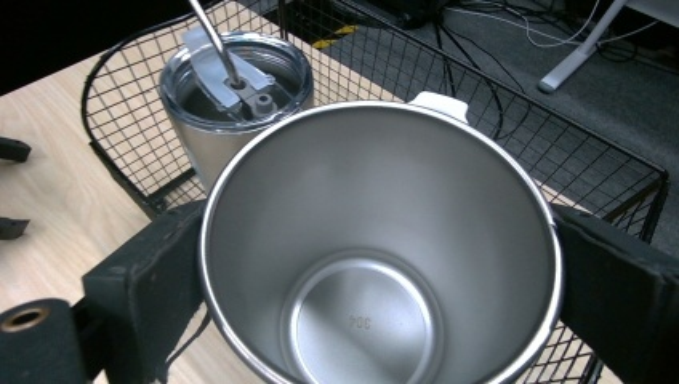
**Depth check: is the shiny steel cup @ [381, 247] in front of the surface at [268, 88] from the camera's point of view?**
Yes

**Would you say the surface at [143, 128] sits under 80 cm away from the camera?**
Yes

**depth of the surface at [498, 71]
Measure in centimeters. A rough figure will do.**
157 cm

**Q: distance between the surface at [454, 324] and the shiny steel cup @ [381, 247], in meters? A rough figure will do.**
0.04 m

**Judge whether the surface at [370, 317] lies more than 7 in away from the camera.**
No

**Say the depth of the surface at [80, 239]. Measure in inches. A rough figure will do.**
13 in

